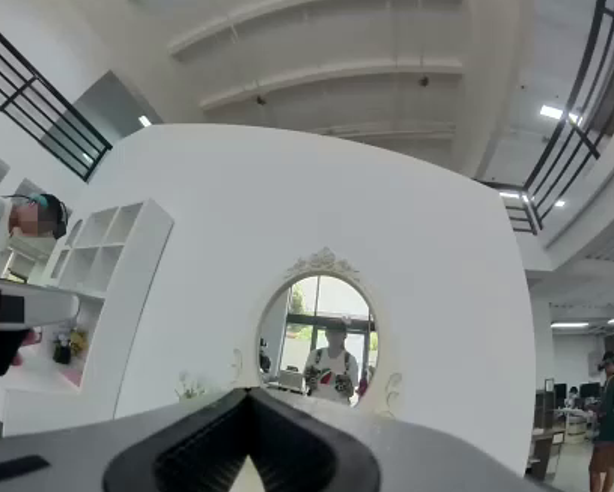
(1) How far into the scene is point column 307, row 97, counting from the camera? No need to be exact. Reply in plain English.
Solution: About 433 cm from the camera.
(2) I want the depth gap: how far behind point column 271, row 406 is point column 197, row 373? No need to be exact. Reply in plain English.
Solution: By about 69 cm.
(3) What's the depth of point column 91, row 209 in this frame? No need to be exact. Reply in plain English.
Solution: 173 cm.
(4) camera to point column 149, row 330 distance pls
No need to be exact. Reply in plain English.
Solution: Approximately 93 cm.
